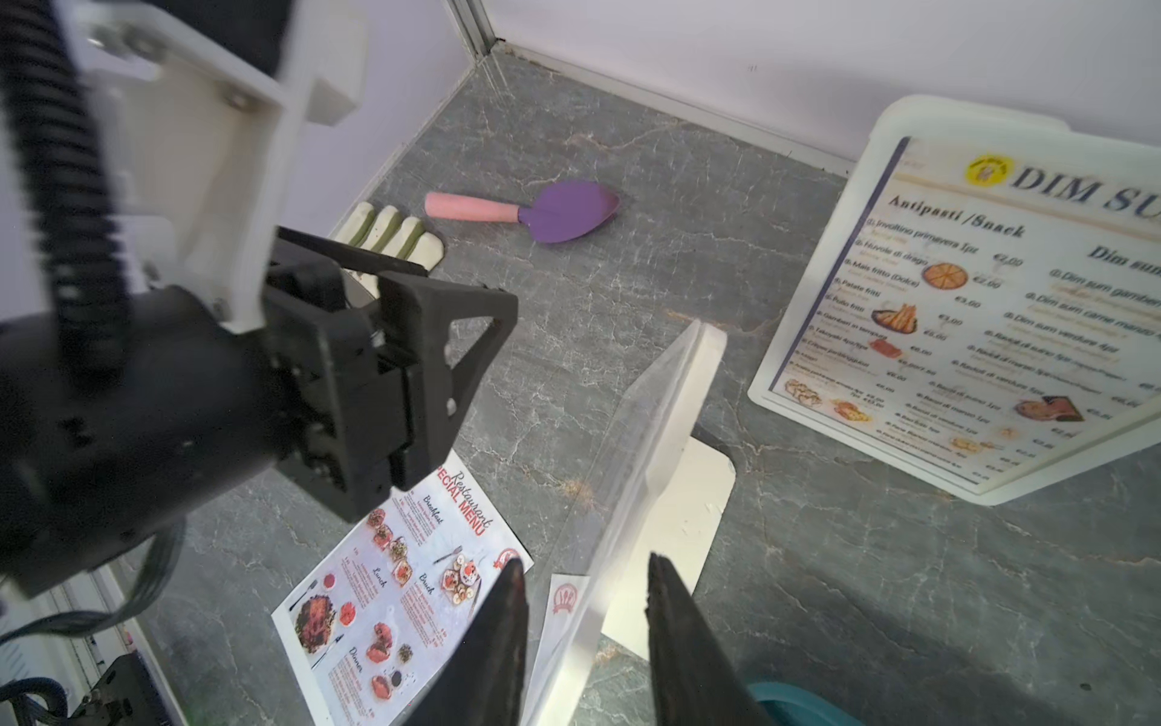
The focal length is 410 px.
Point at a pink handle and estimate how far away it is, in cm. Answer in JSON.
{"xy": [445, 205], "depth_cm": 44.7}
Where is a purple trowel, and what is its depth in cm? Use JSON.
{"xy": [574, 205], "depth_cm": 43.1}
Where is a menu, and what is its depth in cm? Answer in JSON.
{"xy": [372, 621], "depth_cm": 34.2}
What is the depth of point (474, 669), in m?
0.06
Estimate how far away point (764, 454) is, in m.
0.32
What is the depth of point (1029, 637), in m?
0.26
